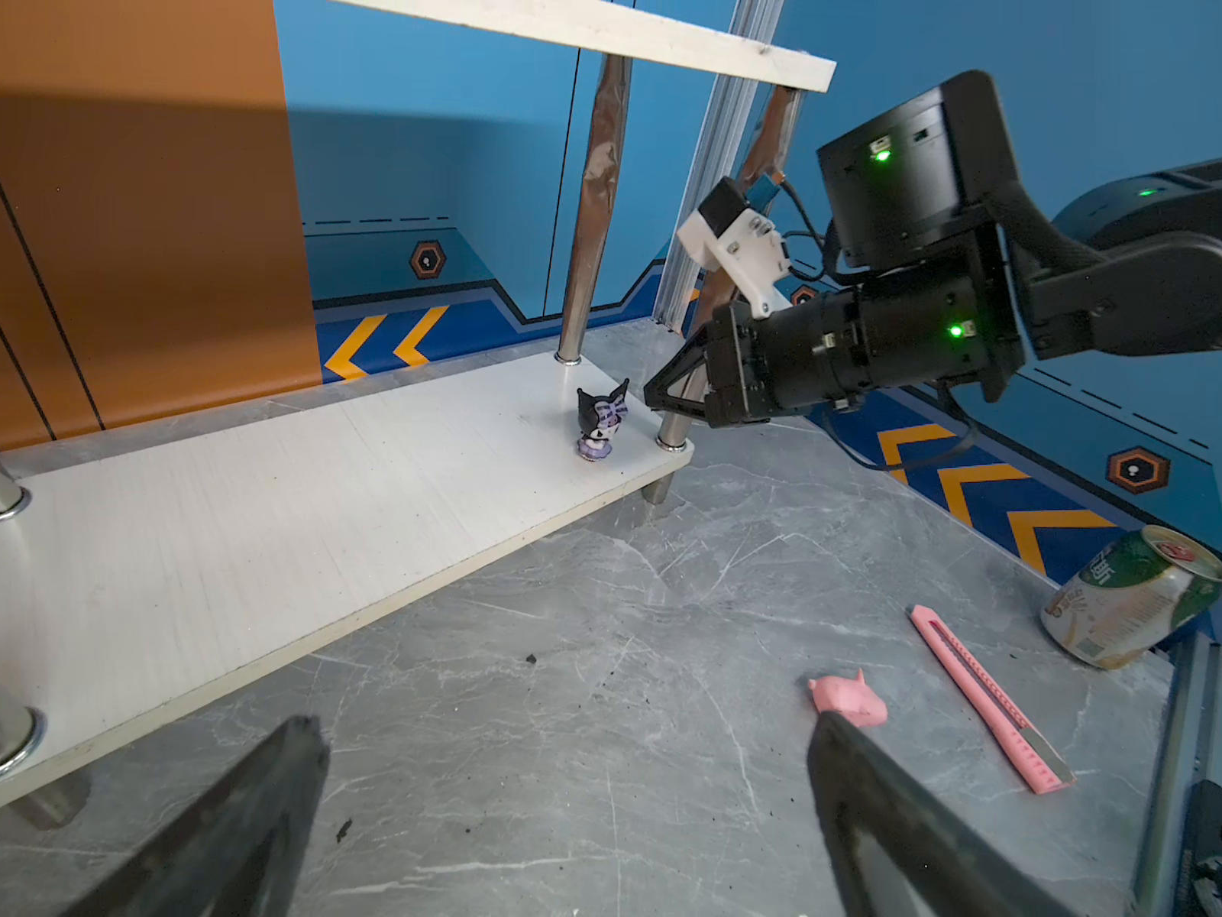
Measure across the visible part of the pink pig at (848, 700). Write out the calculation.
Physical span: about 4.2 cm
Edge pixels: (816, 708), (877, 695)
Apparent span = sqrt((877 - 816)^2 + (708 - 695)^2) = 62 px
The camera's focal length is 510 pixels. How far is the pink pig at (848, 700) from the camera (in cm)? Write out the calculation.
Depth = focal length * physical span / apparent span = 510 * 4.2 / 62 = 34.5 cm
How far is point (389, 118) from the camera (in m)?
0.506
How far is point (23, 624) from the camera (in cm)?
26.7
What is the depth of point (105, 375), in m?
0.473
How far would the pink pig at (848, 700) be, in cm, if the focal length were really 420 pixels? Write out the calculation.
Depth = focal length * physical span / apparent span = 420 * 4.2 / 62 = 28.5 cm
